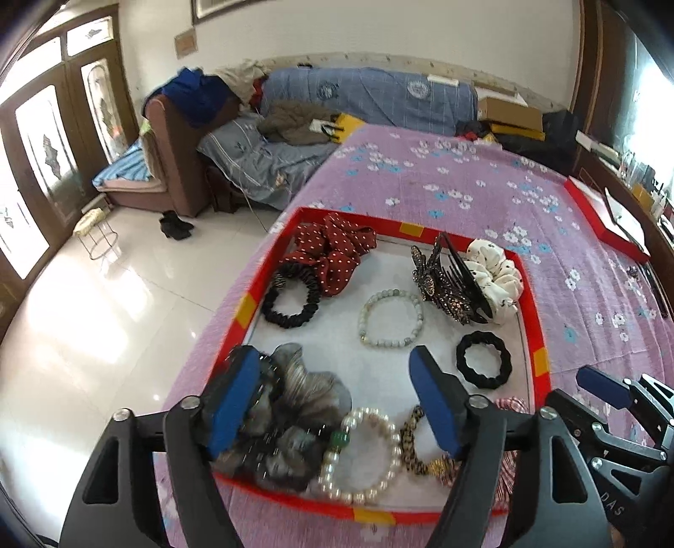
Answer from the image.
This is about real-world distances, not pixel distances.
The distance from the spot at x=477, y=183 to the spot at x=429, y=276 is 0.328 meters.
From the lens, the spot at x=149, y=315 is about 1.147 meters away.
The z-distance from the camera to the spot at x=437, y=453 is 0.146 meters.
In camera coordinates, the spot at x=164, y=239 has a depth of 1.522 meters.
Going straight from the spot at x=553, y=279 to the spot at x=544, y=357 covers 0.162 meters.
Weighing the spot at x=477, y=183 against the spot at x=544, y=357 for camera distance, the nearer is the spot at x=544, y=357.
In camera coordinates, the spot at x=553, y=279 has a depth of 0.260 meters.
